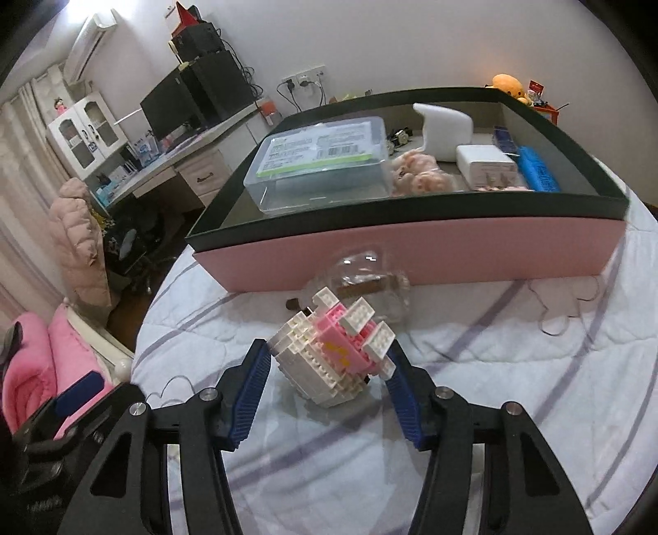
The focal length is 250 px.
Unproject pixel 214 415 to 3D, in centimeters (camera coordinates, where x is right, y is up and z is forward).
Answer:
(-3.5, -4.2, 6.7)

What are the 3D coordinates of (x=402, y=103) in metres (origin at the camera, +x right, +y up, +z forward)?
(0.094, 0.213, 0.237)

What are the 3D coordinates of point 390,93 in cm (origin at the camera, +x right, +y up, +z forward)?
(7.9, 22.3, 23.1)

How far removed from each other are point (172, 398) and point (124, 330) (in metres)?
1.933

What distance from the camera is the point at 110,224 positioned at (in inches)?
56.19

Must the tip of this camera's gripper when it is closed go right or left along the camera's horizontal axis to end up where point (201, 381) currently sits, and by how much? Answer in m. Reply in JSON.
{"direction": "left", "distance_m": 0.082}

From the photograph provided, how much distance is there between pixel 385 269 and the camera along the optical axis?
0.387 ft

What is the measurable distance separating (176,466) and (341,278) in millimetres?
160

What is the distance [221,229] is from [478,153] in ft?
0.622

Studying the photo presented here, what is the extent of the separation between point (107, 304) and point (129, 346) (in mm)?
387

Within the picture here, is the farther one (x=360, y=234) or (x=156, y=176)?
(x=156, y=176)

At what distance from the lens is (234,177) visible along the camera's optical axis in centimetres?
19.9

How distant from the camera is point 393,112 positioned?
24.9cm

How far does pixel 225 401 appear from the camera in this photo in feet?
0.237

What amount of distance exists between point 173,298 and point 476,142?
35.2 cm

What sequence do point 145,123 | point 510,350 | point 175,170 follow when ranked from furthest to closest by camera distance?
point 145,123
point 175,170
point 510,350

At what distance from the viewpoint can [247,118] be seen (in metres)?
1.005

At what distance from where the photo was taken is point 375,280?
12.1 centimetres

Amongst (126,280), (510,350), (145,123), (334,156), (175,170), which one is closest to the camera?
(510,350)

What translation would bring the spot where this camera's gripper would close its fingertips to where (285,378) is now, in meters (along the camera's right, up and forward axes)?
(-0.022, -0.016, 0.001)

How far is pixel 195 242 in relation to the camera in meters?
0.154

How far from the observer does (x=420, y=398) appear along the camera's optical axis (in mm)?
72

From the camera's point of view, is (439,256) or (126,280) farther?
(126,280)

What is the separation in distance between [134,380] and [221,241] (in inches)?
6.08

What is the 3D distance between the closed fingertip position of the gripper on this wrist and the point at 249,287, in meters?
0.081

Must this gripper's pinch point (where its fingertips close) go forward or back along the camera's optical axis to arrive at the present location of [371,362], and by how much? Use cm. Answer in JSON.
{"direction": "back", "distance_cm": 4.3}
